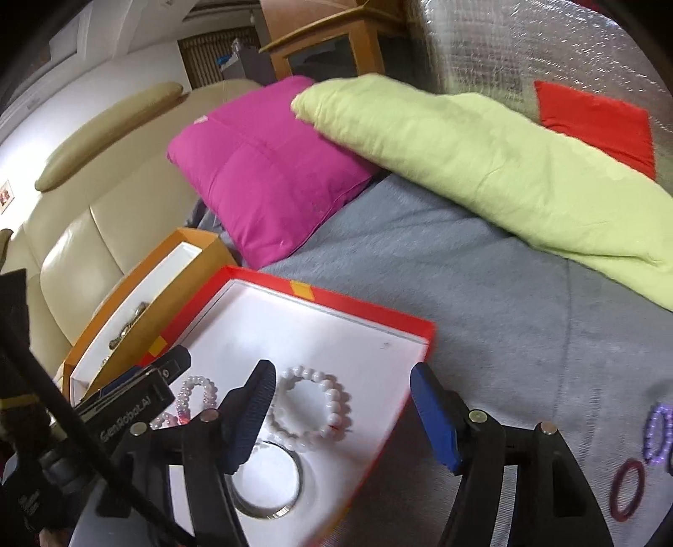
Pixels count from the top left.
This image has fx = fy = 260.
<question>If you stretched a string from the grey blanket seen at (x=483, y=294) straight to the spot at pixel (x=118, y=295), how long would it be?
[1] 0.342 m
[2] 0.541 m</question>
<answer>2</answer>
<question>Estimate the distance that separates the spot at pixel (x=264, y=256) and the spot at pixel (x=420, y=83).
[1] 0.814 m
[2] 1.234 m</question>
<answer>1</answer>
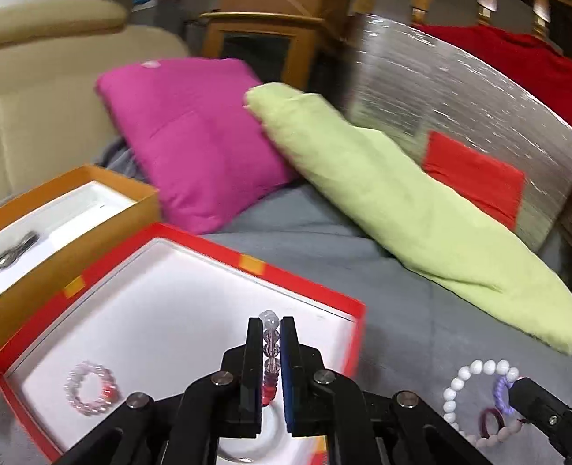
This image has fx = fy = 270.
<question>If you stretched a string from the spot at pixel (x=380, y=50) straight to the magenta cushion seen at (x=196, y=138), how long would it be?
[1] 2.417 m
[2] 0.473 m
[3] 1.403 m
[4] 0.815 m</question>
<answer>4</answer>
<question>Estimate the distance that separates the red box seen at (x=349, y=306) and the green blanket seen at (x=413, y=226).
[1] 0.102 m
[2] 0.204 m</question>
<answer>2</answer>
